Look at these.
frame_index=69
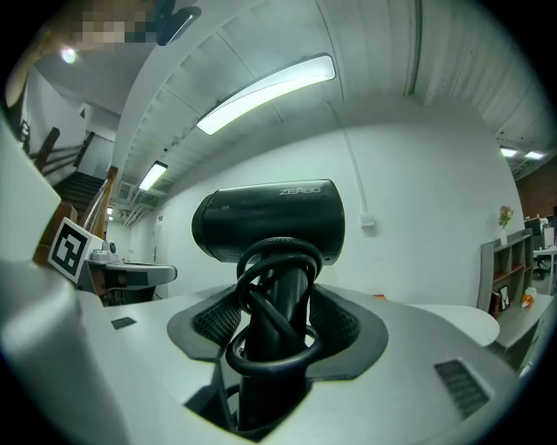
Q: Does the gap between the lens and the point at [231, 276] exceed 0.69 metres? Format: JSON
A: {"answer": true}
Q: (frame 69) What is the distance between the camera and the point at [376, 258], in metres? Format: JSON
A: {"answer_m": 0.75}
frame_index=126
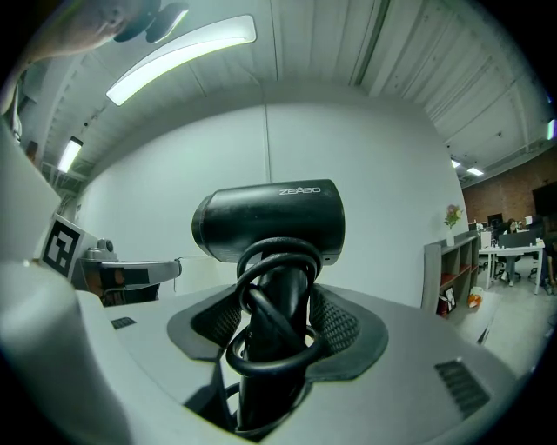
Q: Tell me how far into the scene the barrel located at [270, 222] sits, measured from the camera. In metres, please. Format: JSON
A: {"answer_m": 0.10}
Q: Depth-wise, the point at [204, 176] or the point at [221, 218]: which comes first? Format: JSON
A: {"answer": "point at [221, 218]"}
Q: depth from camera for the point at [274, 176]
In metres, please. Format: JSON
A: {"answer_m": 0.73}
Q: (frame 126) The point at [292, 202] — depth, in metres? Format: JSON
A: {"answer_m": 0.10}
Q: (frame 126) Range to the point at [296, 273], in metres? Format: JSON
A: {"answer_m": 0.09}
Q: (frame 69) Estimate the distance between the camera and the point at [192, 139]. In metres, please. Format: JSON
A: {"answer_m": 1.47}
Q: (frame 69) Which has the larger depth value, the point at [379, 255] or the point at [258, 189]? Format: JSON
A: {"answer": "point at [379, 255]"}
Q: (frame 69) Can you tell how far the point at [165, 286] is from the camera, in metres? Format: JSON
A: {"answer_m": 2.04}
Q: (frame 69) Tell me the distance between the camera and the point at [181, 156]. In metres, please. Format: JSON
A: {"answer_m": 1.77}
